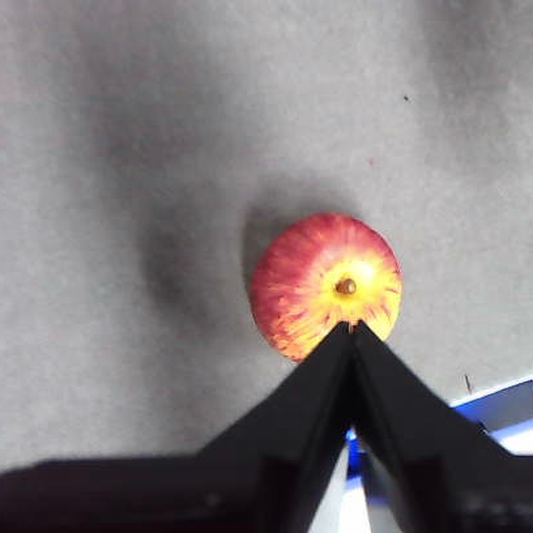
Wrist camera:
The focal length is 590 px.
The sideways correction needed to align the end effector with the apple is 0.5 inches left.
